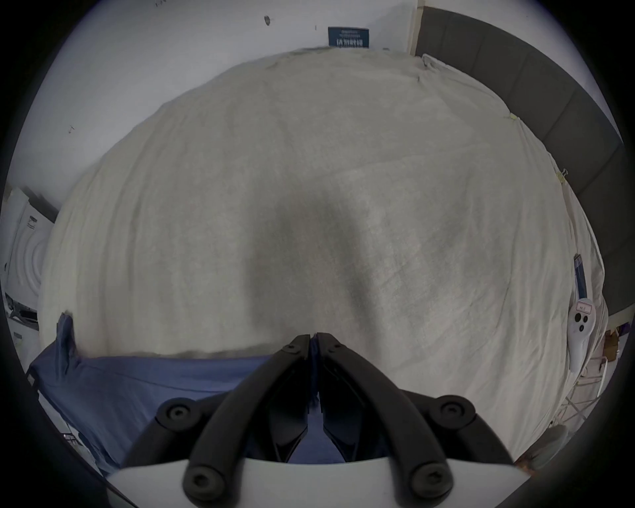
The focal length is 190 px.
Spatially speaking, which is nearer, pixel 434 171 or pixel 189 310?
pixel 189 310

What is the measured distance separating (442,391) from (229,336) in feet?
0.57

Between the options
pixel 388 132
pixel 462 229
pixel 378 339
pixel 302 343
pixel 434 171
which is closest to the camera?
pixel 302 343

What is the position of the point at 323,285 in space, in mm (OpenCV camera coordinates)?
(4, 22, 133)

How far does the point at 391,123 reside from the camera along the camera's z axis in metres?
0.19

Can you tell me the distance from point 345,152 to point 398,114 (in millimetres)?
127

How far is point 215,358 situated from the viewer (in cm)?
11.8

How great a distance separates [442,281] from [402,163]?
12.2 cm

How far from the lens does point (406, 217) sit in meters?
0.15

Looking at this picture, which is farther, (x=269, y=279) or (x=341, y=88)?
(x=341, y=88)

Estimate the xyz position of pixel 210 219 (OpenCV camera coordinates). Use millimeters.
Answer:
(-100, -33, 156)

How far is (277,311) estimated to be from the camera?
0.13 meters

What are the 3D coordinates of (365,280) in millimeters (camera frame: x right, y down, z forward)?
(35, 19, 133)

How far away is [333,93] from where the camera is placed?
0.739ft

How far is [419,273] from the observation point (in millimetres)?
132

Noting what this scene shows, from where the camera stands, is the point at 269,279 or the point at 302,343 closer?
the point at 302,343

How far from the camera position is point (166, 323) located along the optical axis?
0.413ft

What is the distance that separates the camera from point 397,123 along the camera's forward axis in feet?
0.63

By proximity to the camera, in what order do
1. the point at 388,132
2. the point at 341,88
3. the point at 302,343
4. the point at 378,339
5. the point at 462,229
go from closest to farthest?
1. the point at 302,343
2. the point at 378,339
3. the point at 462,229
4. the point at 388,132
5. the point at 341,88

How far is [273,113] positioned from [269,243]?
0.20 meters

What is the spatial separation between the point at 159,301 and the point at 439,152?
0.34 m

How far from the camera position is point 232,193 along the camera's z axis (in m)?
0.16

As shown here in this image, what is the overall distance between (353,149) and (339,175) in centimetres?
4.1
